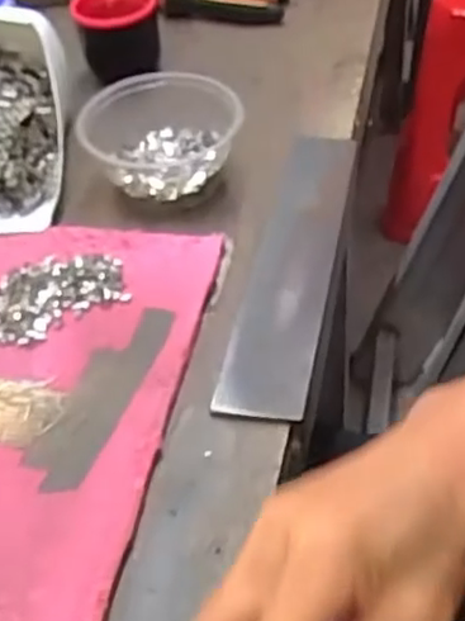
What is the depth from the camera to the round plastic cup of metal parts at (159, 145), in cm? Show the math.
Edges: (73, 127), (241, 127)
Real size across the line of sight ≈ 11.5 cm
Apparent size = 241 - 73 = 168 px
Focal length ≈ 800 px
Depth = focal length * real size / apparent size = 800 * 11.5 / 168 = 54.8 cm
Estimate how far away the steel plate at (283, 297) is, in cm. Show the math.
Edges: (313, 137), (255, 418)
Real size across the line of sight ≈ 17.9 cm
Apparent size = sqrt((313 - 255)^2 + (418 - 137)^2) = 287 px
Depth = focal length * real size / apparent size = 800 * 17.9 / 287 = 49.9 cm
